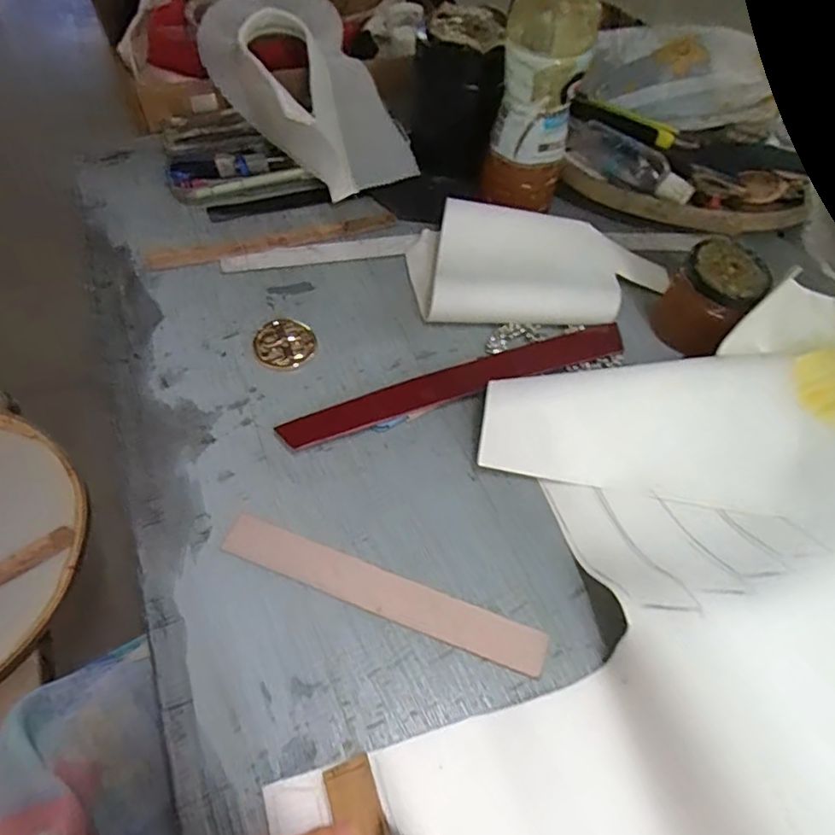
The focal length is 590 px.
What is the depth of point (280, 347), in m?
0.438
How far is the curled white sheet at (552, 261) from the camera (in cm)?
48.4
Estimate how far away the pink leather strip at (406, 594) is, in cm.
34.3
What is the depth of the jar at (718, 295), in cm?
43.9
